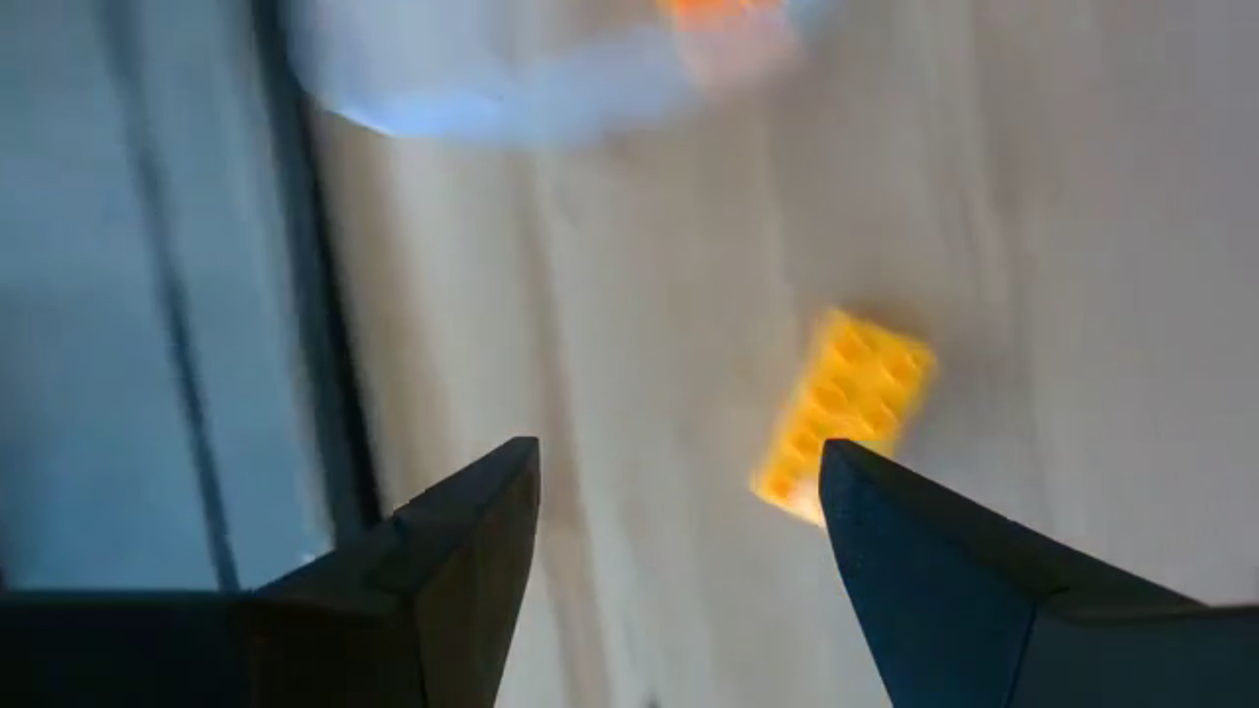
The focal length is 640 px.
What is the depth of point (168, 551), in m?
0.331
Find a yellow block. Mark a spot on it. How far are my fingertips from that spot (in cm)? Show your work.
Where the fingertips would meet: pixel (693, 471), depth ≈ 11.0 cm
Yellow block: pixel (872, 366), depth ≈ 19.3 cm
Ahead = object depth - fingertip depth = 19.3 - 11.0 = 8.3 cm
Right of the fingertips ≈ 6.2 cm
Down from the fingertips ≈ -1.7 cm
Total distance = √(ahead² + right² + down²) = √(8.3² + 6.2² + (-1.7)²) = 10.5 cm
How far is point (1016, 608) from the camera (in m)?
0.063
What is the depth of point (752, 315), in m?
0.222
